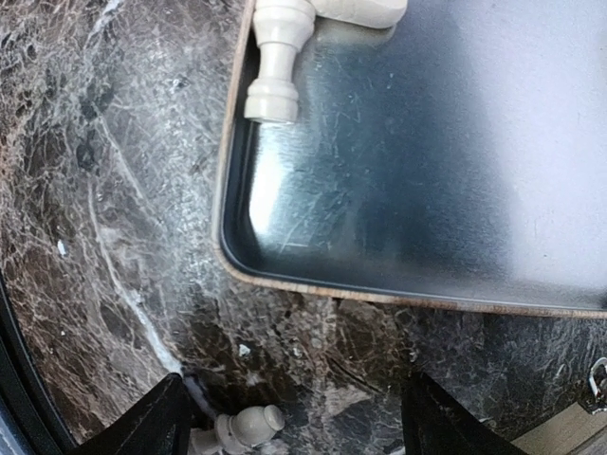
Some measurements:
Is the point at (199,420) further away from the camera than the point at (445,81)?

Yes

For the log: distance between the point at (56,312) and the point at (445,81)? A rough figure will do.

15 cm

Where along the depth axis is the point at (56,312), counting from the camera? A rough figure will do.

10 cm

Tell me the distance between the point at (69,168) and the point at (199,420). A rough figure will do.

10 cm

distance from camera to the point at (409,31)? A rough figure will do.

8 cm

How far away does the point at (69,168) sit from the point where this was shot? A rough figure will do.

9 cm

please estimate depth for the point at (318,309)
A rough figure will do.

9 cm

